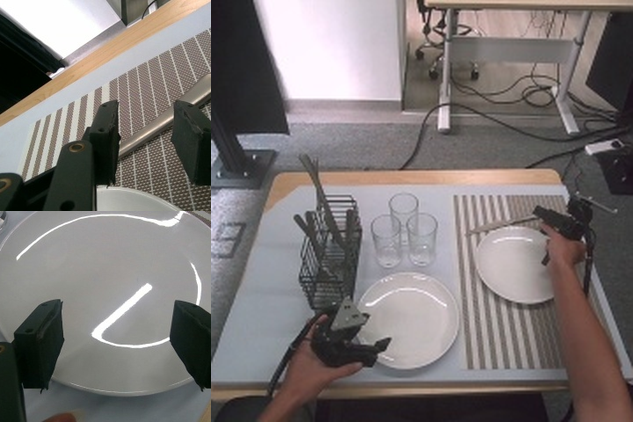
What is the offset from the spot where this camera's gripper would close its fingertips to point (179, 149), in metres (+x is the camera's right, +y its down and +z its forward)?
(0.013, 0.015, -0.023)

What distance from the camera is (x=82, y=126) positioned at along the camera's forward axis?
0.214 metres

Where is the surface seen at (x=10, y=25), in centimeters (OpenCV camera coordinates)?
(-76.1, -65.0, 165.4)

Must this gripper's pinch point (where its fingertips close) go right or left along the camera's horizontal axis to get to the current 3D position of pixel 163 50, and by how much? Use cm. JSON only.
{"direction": "right", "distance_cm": 3.6}

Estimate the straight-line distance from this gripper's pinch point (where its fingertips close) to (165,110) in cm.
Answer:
4.8

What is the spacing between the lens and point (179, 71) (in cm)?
16.2

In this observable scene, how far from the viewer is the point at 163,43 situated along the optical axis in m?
0.196

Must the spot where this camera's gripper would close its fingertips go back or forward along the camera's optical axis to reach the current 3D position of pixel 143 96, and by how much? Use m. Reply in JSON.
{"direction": "forward", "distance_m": 0.066}

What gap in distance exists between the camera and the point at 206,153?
67mm

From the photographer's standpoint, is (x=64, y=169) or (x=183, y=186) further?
(x=183, y=186)

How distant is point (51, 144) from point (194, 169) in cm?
19.4

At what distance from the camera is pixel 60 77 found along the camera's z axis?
1.223ft

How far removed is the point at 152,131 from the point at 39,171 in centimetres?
14.5

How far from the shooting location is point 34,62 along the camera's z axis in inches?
70.57

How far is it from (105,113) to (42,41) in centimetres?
189.7

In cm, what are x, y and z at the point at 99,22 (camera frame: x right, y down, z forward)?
(-5.0, -70.4, 163.1)

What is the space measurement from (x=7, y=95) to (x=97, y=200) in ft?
5.093

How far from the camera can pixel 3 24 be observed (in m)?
1.618

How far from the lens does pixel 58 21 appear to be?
5.412 ft

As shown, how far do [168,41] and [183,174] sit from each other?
134 millimetres

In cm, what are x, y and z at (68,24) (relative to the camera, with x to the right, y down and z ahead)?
(-30.3, -68.6, 167.2)

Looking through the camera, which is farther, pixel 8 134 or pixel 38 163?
pixel 8 134

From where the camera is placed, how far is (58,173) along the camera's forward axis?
6.0 cm

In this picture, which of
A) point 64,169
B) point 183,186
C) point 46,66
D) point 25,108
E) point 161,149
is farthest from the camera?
point 46,66

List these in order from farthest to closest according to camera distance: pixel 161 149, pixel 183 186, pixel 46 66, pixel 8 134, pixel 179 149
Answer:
pixel 46 66 > pixel 8 134 > pixel 161 149 > pixel 183 186 > pixel 179 149

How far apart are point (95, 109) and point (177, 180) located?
0.394ft

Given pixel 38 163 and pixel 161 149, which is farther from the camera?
pixel 38 163
